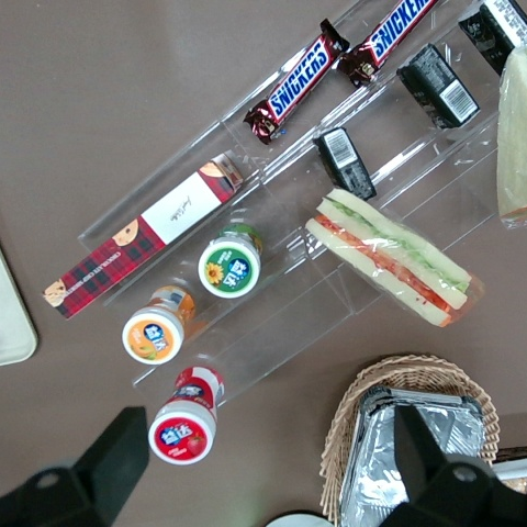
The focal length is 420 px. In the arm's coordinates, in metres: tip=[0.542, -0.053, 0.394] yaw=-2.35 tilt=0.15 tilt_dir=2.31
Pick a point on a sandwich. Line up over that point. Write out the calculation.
Sandwich: pixel (404, 264)
Spot straight below the gripper: (296, 220)
Offset right in the picture ≈ 0.089 m
Offset up in the picture ≈ 0.002 m
Picture right, in the arm's axes = (cos(yaw), sin(yaw)) = (cos(-2.35), sin(-2.35)) = (-0.703, -0.711)
Picture up, in the arm's axes = (-sin(yaw), cos(yaw)) = (0.711, -0.703)
Move = offset right × picture right + offset up × picture up = 0.089 × (-0.703, -0.711) + 0.002 × (0.711, -0.703) = (-0.061, -0.065) m
New position = tip + move = (0.542, -0.053) + (-0.061, -0.065) = (0.481, -0.118) m
Length of the move = √((-0.061)² + (-0.065)²) = 0.089 m
Lined up before the move (within 0.02 m)? 0.089 ≥ 0.02, so no
